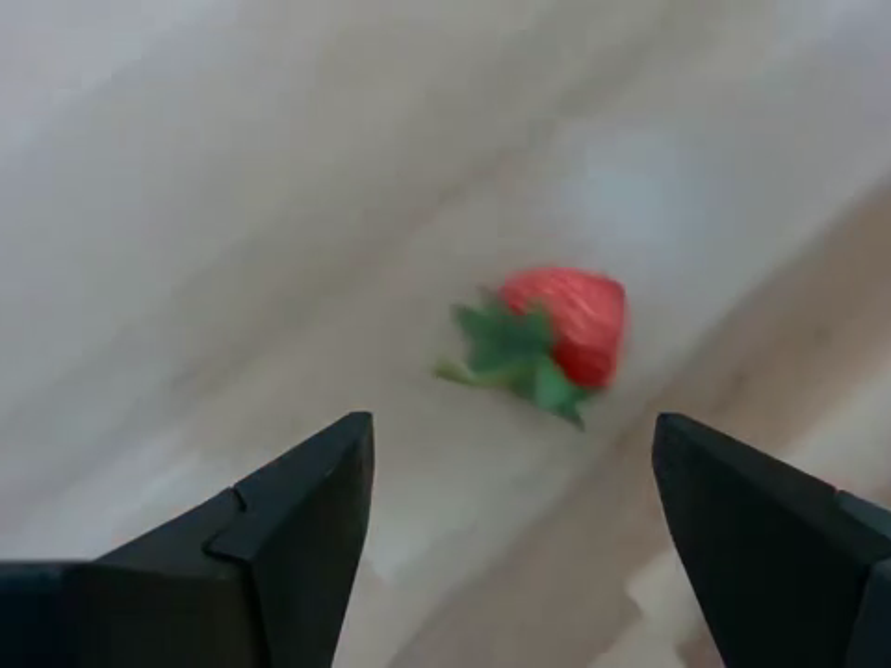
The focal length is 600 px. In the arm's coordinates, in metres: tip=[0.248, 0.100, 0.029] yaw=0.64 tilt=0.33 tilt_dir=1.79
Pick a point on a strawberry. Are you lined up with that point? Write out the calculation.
Strawberry: pixel (544, 331)
Where the gripper would land: (487, 404)
Error right in the image ≈ 0.014 m
Error up in the image ≈ 0.019 m
Image right, in the arm's axes = (cos(yaw), sin(yaw)) = (cos(0.64), sin(0.64)) = (0.802, 0.597)
Image up, in the arm's axes = (-sin(yaw), cos(yaw)) = (-0.597, 0.802)
Move = error right × image right + error up × image up = 0.014 × (0.802, 0.597) + 0.019 × (-0.597, 0.802) = (0.000, 0.024) m
New position = tip + move = (0.248, 0.100) + (0.000, 0.024) = (0.248, 0.124) m
Length of the move = √(0.000² + 0.024²) = 0.024 m
Lined up (within 0.02 m)? 0.024 ≥ 0.02, so no
